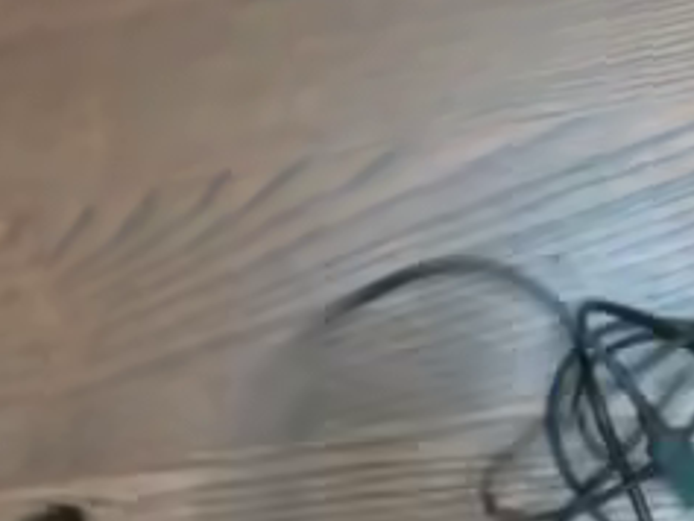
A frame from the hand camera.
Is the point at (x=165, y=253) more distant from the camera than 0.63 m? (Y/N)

N

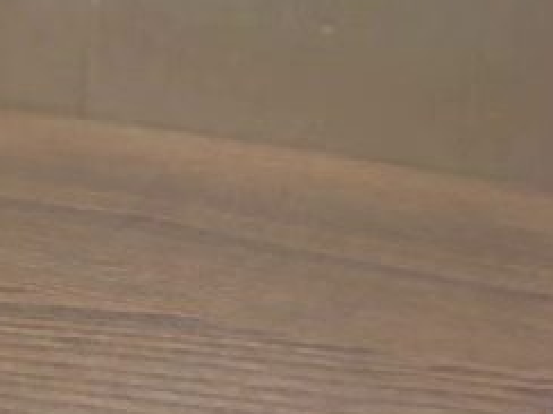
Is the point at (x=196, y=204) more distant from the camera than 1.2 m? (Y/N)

N

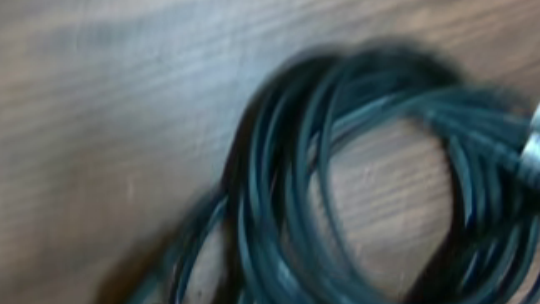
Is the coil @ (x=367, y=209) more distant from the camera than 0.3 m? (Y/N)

N

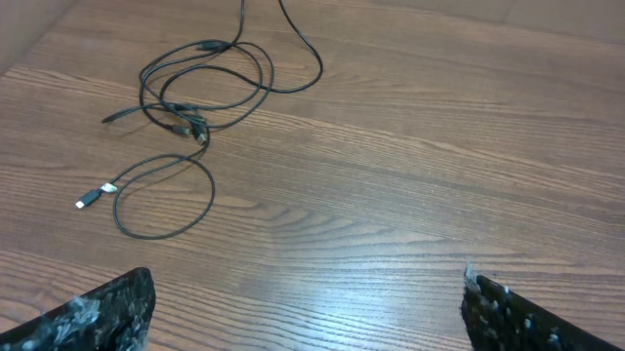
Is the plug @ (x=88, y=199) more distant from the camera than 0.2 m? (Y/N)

Y

